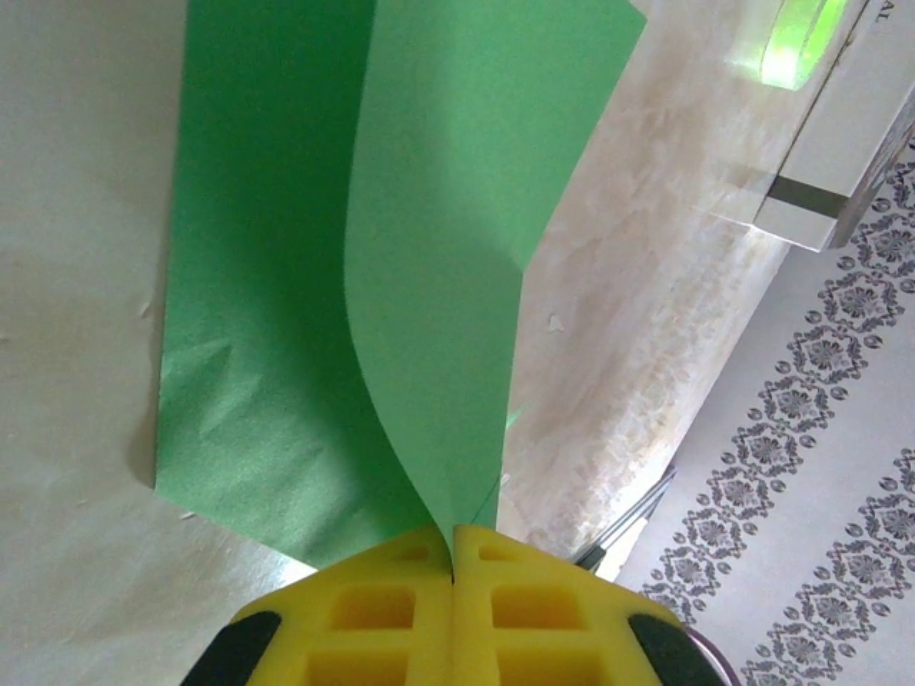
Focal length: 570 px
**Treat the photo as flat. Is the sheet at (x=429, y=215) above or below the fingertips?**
Above.

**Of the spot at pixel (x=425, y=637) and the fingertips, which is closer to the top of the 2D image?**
The fingertips.

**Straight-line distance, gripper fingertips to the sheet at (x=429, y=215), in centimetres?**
6.3 centimetres.

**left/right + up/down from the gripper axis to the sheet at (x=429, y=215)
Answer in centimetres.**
0.5 centimetres to the left, 4.7 centimetres up.

